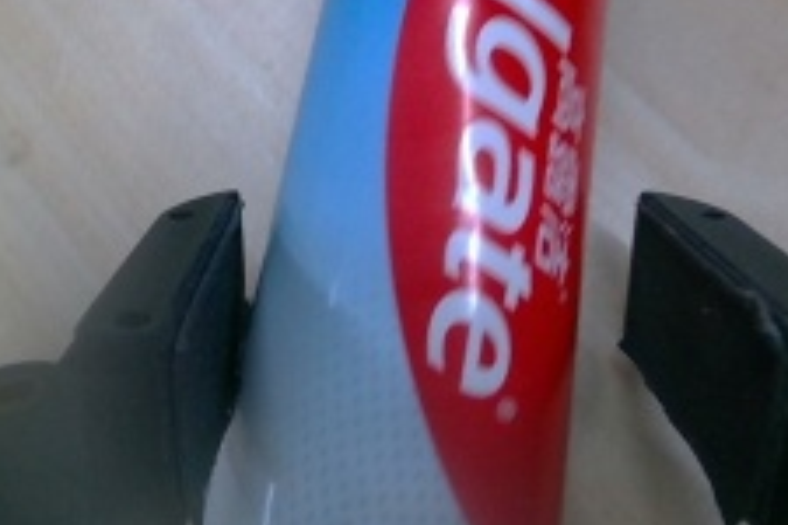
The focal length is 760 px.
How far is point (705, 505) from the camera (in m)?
0.106
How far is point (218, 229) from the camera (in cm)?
8.4
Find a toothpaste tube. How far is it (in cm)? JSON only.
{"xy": [383, 502], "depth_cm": 7.0}
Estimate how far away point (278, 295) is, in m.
0.080
